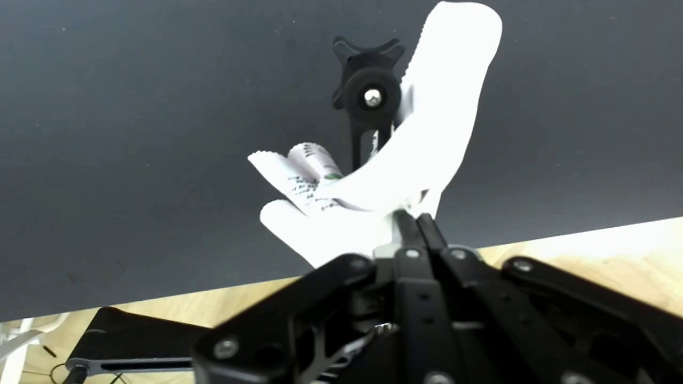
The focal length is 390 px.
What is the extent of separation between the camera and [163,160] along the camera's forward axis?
433 mm

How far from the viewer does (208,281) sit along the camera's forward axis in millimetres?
526

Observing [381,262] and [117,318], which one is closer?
[381,262]

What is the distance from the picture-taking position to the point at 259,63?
38.3cm

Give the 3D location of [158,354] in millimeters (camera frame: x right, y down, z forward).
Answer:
(-151, 131, 320)

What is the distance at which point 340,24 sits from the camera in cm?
36.6

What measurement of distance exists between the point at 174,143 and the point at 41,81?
0.437ft

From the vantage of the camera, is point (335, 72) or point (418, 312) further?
point (335, 72)

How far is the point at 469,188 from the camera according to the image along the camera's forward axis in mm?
463

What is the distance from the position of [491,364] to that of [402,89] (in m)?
0.122

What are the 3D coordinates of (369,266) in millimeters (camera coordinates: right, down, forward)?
(8, 22, 120)

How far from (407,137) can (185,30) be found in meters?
0.298

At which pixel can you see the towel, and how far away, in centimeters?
(447, 90), 15.9 centimeters

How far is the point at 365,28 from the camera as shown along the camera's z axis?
36.9 cm

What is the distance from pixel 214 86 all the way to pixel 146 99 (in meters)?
0.072

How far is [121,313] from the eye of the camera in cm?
35.1

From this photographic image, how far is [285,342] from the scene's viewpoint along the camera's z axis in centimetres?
8.9

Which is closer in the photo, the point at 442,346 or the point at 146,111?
the point at 442,346
